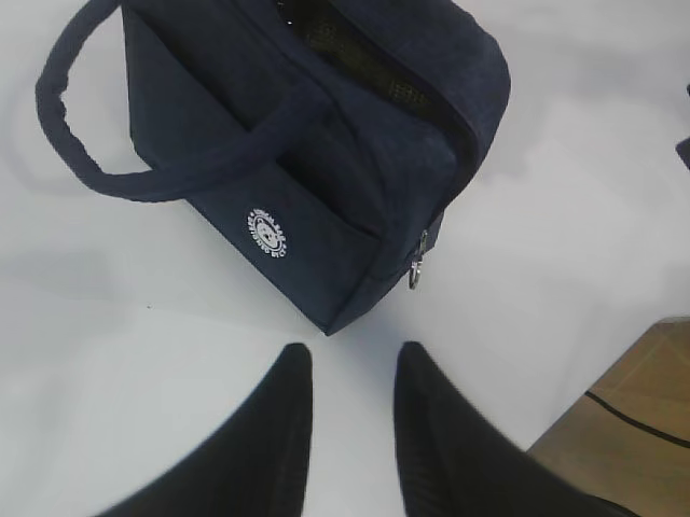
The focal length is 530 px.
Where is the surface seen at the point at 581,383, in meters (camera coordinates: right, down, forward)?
(0.168, 0.102, 0.381)

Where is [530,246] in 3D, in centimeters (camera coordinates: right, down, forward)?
(14.9, 0.4, 42.8)

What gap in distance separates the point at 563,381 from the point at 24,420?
0.354 meters

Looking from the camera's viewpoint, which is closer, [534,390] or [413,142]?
[413,142]

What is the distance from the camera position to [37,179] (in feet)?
1.301

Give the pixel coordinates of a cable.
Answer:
(632,421)

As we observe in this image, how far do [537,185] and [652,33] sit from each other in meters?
0.259

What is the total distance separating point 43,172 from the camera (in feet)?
1.310

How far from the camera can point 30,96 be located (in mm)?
426

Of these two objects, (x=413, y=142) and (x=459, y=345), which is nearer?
(x=413, y=142)

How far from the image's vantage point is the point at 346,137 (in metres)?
0.229

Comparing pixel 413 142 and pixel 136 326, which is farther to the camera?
pixel 136 326

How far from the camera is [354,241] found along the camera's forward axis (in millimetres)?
281

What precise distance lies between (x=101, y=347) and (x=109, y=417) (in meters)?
0.046

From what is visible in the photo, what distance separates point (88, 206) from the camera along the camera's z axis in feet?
1.288

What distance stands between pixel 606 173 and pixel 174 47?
1.220 ft

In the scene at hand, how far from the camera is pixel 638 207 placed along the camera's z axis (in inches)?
18.05

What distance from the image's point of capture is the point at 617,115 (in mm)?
504
